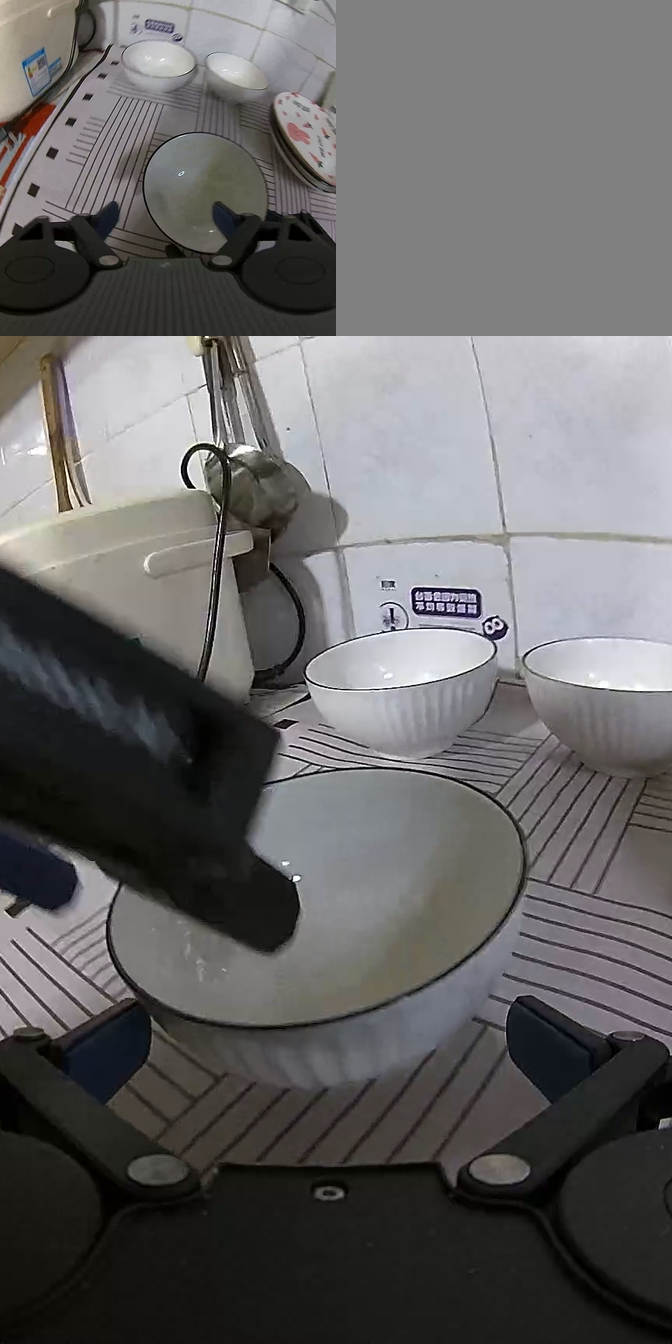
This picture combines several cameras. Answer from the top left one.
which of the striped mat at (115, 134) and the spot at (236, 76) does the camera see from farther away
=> The spot at (236, 76)
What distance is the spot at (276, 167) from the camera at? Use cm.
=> 26.1 cm
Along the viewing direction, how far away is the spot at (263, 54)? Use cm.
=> 32.6 cm
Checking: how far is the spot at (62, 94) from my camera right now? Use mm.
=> 282 mm
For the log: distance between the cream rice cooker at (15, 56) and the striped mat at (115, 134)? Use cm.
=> 18.5 cm
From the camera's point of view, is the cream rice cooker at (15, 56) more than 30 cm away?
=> Nope
